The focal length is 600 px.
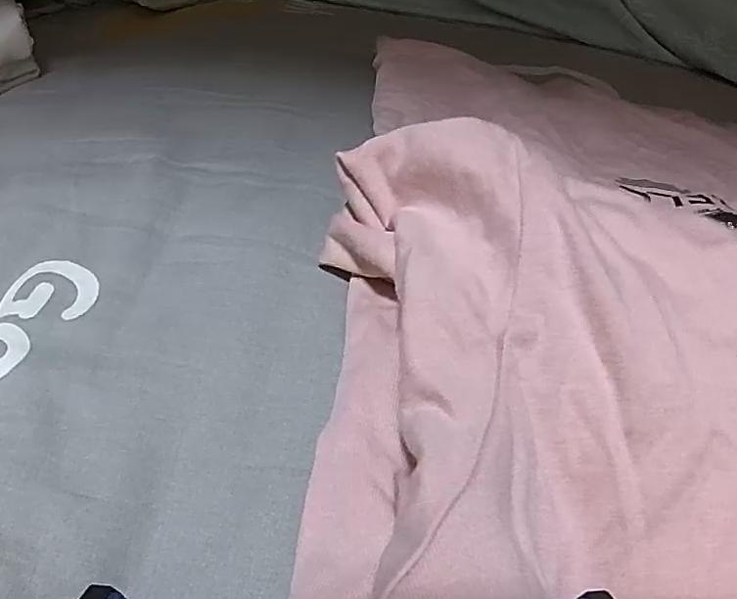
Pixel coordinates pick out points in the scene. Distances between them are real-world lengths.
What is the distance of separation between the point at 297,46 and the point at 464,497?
1.112 ft

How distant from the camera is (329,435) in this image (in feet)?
0.42

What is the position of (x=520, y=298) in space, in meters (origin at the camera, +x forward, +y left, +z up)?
(0.138, -0.035, 0.001)

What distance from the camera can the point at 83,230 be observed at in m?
0.19

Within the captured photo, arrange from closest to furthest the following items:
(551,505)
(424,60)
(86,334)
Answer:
(551,505) < (86,334) < (424,60)

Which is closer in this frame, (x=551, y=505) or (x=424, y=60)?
(x=551, y=505)

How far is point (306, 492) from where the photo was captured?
12.0cm

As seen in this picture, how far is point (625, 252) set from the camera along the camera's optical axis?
0.542 feet

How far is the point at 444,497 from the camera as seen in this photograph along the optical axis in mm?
104

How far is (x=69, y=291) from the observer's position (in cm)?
16.6

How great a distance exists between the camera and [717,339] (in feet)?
0.49

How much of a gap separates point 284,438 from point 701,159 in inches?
10.78

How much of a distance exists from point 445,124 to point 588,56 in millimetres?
335

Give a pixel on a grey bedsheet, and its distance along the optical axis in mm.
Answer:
[111,191], 212 mm

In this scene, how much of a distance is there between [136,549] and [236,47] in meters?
0.34

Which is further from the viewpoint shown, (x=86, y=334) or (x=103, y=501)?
(x=86, y=334)

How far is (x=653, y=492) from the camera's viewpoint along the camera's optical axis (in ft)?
0.38

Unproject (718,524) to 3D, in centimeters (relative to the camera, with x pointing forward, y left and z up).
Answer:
(11.1, -7.9, -4.6)
